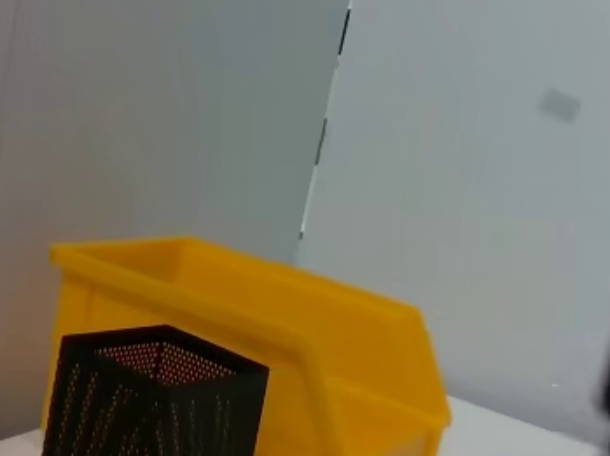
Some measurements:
What's the spatial distance between the surface at (49, 194) and the surface at (298, 39) (cm)? No need to be exact.
Answer:
30
Please report the distance between the lens and the surface at (298, 39). In cm, please. No need to be exact.
Answer:
89
What distance is the surface at (374, 212) from the camera at (cm)? No need to be exact.
Answer:
96
